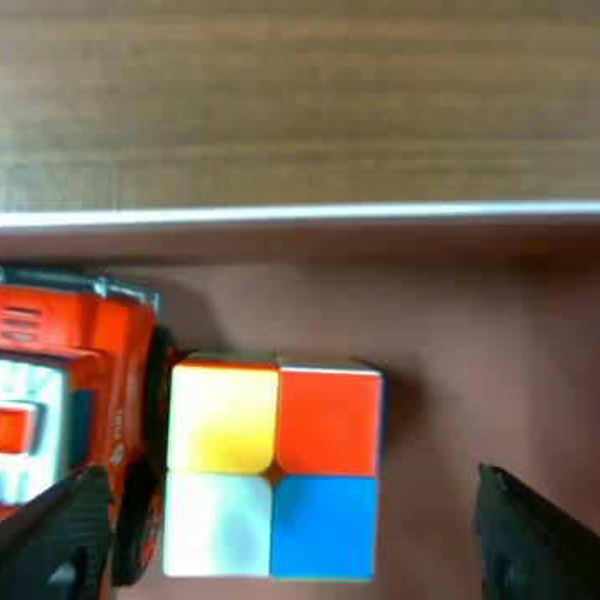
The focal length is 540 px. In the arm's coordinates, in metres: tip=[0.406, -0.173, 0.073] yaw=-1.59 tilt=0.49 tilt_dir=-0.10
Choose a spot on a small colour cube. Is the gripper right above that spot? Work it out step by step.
Small colour cube: pixel (215, 552)
Going straight down, the gripper lands at: (281, 413)
Offset right in the image ~ -0.015 m
Offset up in the image ~ -0.019 m
Image right, in the arm's axes = (cos(yaw), sin(yaw)) = (cos(-1.59), sin(-1.59)) = (-0.019, -1.000)
Image up, in the arm's axes = (-sin(yaw), cos(yaw)) = (1.000, -0.019)
Move = offset right * image right + offset up * image up = -0.015 * (-0.019, -1.000) + (-0.019) * (1.000, -0.019) = (-0.019, 0.015) m
Goal = tip + move = (0.406, -0.173) + (-0.019, 0.015) = (0.387, -0.158) m
Length of the move = sqrt((-0.019)**2 + 0.015**2) = 0.024 m
Lined up (within 0.02 m)? 0.024 >= 0.02, so no
